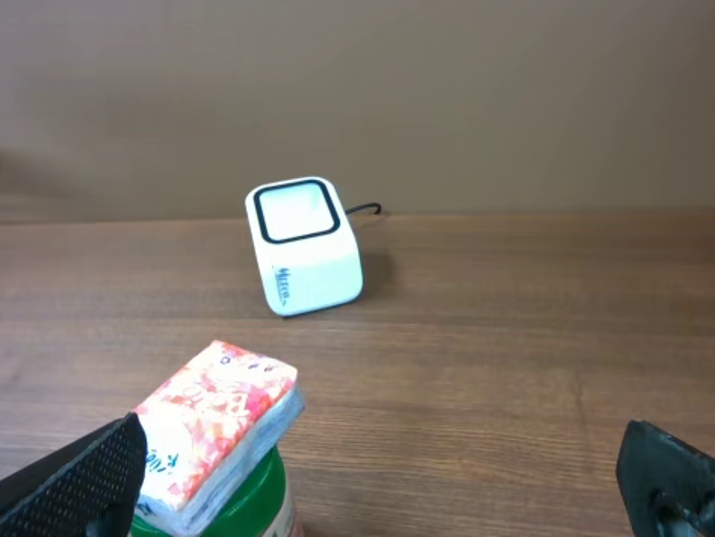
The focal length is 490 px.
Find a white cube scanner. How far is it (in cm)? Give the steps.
Position in the image: (306, 245)
Edge pixels: (255, 255), (354, 233)
Apparent span = sqrt((354 - 255)^2 + (255 - 233)^2) = 101 px
Real span: about 8.9 cm
Distance = focal length * real span / apparent span = 490 * 8.9 / 101 = 43.2 cm
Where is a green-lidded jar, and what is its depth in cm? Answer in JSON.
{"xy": [250, 499], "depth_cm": 18.8}
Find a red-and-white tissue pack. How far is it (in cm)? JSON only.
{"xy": [212, 421], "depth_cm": 18.6}
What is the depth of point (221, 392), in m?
0.200
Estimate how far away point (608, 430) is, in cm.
30.3
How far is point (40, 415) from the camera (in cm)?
35.9
